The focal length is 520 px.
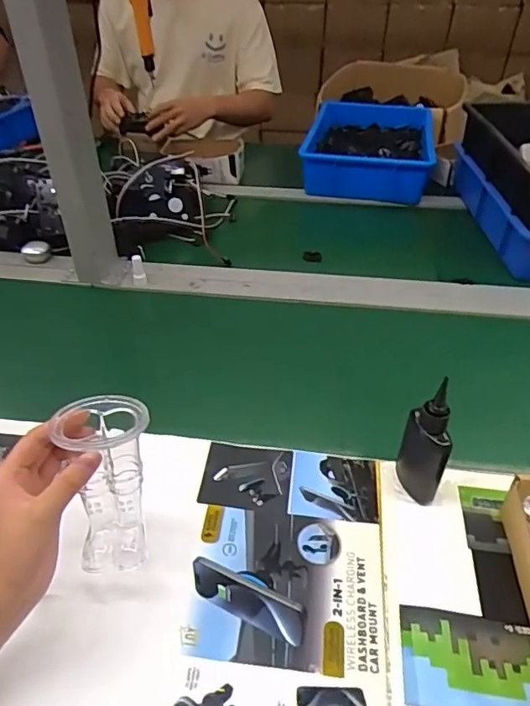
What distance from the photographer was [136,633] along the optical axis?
0.43 metres

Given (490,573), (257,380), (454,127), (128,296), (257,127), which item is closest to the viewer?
(490,573)

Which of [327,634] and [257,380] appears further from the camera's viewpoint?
[257,380]

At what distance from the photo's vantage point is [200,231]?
96.7 cm

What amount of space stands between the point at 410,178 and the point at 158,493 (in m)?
0.82

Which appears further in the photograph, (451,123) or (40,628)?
(451,123)

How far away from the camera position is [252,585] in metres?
0.46

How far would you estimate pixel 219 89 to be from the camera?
1.50m

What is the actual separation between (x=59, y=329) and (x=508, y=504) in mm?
759

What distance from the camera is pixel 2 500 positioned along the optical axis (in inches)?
14.58

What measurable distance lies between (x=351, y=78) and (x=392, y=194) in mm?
829

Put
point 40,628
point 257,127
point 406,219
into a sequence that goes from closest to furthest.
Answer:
point 40,628 → point 406,219 → point 257,127

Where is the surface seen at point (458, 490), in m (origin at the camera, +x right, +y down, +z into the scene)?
(0.201, 0.142, 0.537)

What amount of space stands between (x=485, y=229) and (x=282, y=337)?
0.44m

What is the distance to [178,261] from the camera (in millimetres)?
929

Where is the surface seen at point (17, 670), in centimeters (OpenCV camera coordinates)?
(-19.5, 25.0, 40.8)

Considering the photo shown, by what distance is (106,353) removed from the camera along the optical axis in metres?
0.95

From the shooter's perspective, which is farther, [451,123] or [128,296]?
[451,123]

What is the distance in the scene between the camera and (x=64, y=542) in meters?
0.49

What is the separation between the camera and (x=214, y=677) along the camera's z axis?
1.330 ft

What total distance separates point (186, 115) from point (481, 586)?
1216 millimetres

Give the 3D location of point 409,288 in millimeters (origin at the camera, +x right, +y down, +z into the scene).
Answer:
(236, -105, 844)

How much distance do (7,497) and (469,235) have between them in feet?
3.21
